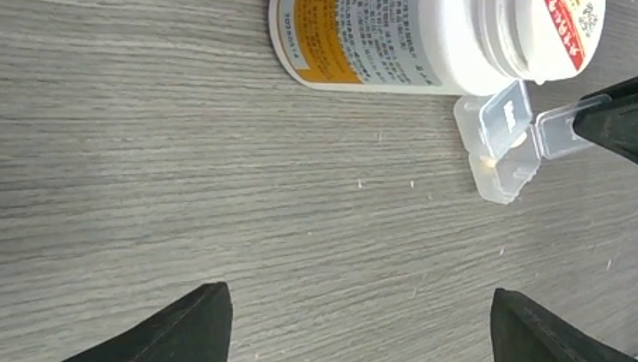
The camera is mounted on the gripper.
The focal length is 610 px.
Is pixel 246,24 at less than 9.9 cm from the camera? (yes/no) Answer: No
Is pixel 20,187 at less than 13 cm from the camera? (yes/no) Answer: No
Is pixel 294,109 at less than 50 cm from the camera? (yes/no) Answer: Yes
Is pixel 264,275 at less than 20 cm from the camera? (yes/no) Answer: No
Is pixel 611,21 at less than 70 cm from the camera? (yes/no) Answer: Yes
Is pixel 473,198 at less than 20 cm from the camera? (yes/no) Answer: No
